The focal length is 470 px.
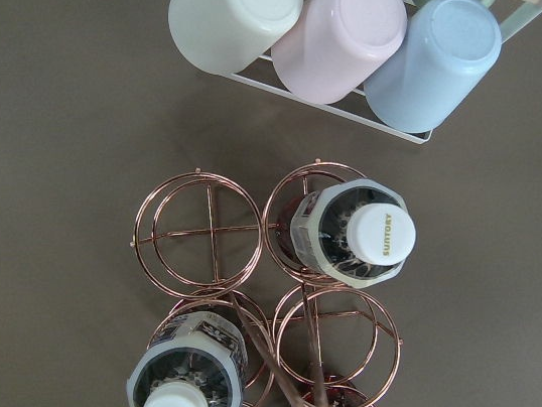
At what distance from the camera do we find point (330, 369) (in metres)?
0.430

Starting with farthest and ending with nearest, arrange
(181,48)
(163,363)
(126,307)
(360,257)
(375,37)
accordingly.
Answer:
1. (126,307)
2. (181,48)
3. (375,37)
4. (163,363)
5. (360,257)

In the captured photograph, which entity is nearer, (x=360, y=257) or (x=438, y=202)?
(x=360, y=257)

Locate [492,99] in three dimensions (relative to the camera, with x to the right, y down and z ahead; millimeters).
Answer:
(216, -102, 448)

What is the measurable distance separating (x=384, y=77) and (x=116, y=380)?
34.1cm

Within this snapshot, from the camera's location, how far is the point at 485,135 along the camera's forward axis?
1.464 feet

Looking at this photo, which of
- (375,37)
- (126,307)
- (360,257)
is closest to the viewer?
(360,257)

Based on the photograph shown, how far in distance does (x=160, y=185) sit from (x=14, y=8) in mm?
210

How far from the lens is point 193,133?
0.436 meters

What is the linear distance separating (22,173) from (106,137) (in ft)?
0.261

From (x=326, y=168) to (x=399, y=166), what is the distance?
7.0cm

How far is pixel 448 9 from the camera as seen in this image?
28.4cm

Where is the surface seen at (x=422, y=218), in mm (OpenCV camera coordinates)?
(144, 14, 440)

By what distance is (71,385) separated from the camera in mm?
421

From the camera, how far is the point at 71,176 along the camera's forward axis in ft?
1.410

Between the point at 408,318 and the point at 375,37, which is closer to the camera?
the point at 375,37

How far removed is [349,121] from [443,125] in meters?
0.093

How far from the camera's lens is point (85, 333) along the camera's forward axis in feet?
1.389

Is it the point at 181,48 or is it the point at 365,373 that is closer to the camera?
the point at 181,48

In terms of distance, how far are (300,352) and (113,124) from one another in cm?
26.9

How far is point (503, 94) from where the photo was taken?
44.9cm

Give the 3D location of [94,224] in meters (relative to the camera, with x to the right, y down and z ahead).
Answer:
(-0.158, 0.019, 0.429)

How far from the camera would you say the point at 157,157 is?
17.07 inches
